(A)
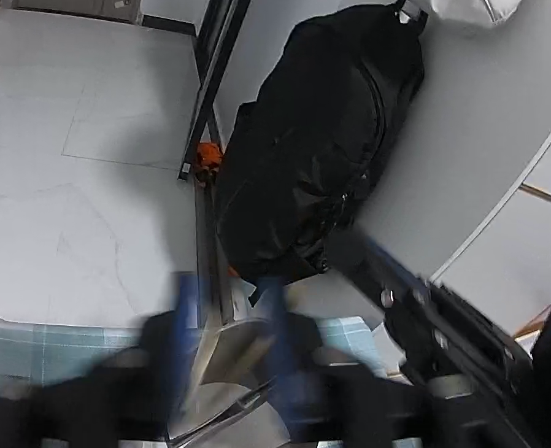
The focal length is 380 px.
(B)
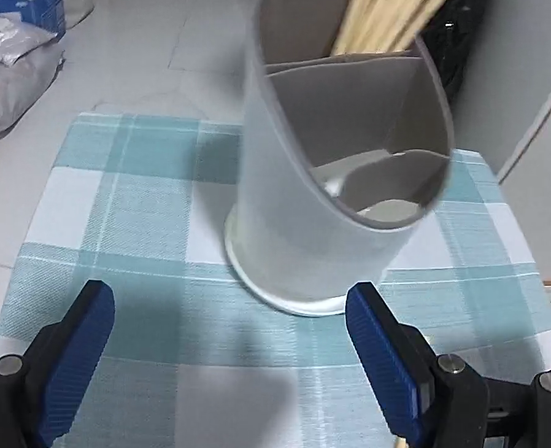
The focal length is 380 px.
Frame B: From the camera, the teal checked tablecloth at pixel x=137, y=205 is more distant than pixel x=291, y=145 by 11.9 cm.
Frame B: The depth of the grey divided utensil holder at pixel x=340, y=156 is 21.5 cm.
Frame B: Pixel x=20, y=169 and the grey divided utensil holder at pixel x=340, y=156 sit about 83.9 cm from each other.
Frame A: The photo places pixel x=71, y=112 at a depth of 119.4 cm.
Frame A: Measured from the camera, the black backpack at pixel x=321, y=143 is 45.4 cm away.
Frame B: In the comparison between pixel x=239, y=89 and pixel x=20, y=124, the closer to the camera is pixel x=20, y=124.
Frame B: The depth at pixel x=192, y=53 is 119.1 cm.
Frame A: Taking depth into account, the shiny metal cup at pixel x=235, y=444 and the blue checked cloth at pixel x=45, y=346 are 20.6 cm apart.
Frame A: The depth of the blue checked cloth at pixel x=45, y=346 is 30.0 cm.
